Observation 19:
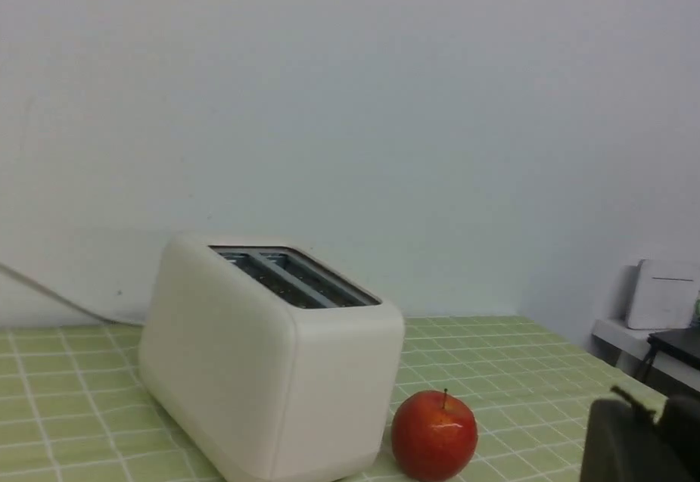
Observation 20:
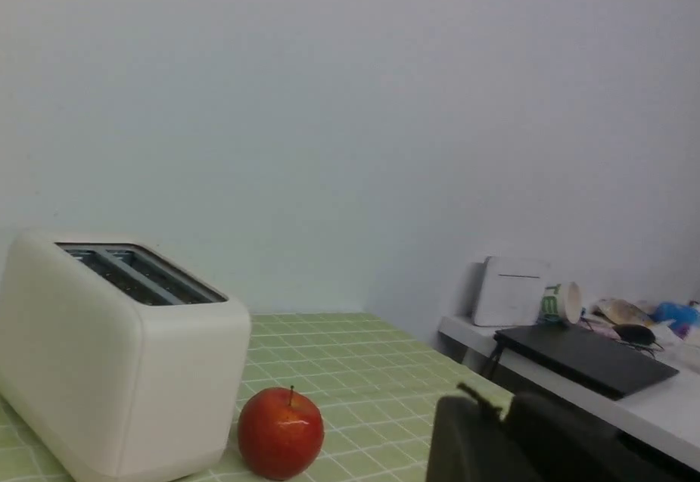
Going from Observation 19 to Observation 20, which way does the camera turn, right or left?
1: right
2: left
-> 1
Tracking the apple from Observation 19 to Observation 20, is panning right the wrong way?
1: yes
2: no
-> 1
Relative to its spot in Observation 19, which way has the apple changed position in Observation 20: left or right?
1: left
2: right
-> 1
